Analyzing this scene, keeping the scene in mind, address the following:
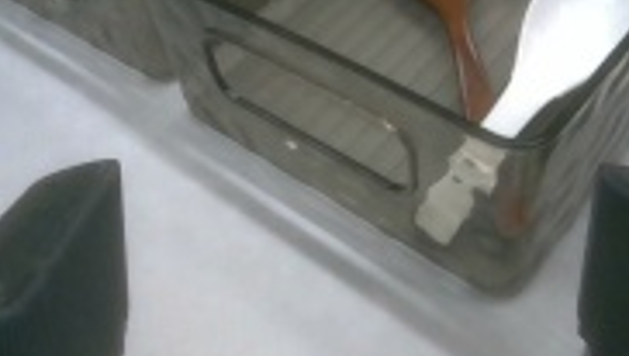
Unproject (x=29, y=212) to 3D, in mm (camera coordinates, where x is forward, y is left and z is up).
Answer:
(81, 31, -4)

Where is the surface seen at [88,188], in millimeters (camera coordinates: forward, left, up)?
(85, 26, -1)

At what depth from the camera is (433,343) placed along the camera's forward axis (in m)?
0.23

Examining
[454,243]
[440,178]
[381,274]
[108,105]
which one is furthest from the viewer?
[108,105]

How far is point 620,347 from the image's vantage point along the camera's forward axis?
9.3 centimetres

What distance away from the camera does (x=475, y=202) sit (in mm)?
205

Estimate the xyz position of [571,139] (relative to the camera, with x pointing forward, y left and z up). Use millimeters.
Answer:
(194, -66, 10)

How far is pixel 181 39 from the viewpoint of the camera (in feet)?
0.84

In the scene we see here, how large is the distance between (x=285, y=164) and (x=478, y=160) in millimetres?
96

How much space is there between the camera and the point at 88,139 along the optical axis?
30.3 centimetres

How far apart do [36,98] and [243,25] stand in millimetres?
142

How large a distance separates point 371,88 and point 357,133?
8.4 cm

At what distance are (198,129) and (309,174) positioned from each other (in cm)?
6.0

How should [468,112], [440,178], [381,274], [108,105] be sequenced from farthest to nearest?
[108,105]
[468,112]
[381,274]
[440,178]

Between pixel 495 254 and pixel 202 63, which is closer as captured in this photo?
pixel 495 254

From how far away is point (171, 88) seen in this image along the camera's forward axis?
1.033 ft

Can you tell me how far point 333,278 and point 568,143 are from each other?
0.09m

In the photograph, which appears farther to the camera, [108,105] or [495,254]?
[108,105]

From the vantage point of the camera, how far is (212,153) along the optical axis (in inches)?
11.43

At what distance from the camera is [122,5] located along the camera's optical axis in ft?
0.94

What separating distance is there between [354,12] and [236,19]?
0.12 metres

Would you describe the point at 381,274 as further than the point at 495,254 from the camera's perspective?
Yes

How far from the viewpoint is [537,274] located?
24.1 centimetres
